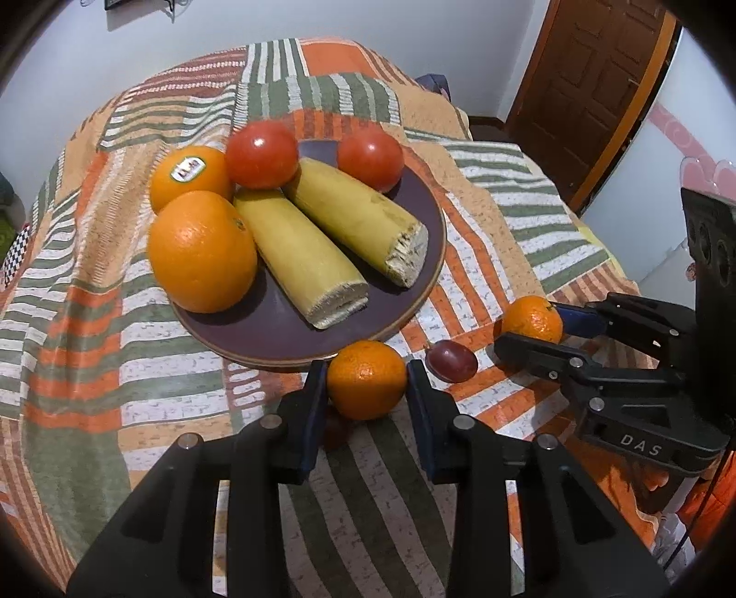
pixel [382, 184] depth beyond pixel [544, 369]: 0.066 m
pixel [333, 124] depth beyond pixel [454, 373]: 0.143 m
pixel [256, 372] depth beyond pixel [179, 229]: 0.030 m
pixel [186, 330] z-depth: 0.138 m
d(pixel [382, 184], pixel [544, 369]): 0.149 m
